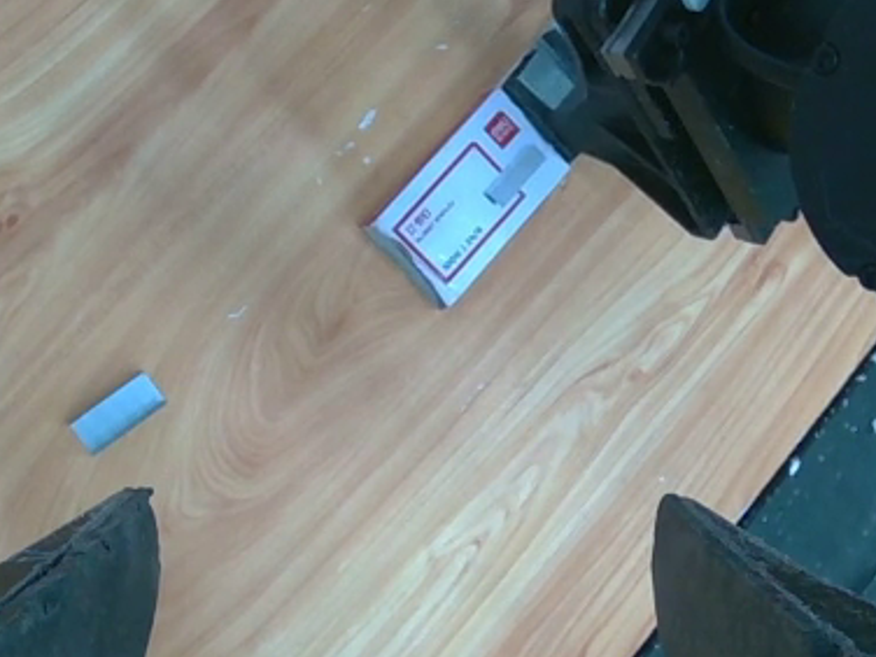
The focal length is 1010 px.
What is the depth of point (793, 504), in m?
0.41
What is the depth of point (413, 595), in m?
0.36
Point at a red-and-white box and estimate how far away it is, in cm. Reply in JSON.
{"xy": [446, 229], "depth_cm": 34.2}
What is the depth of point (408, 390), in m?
0.35
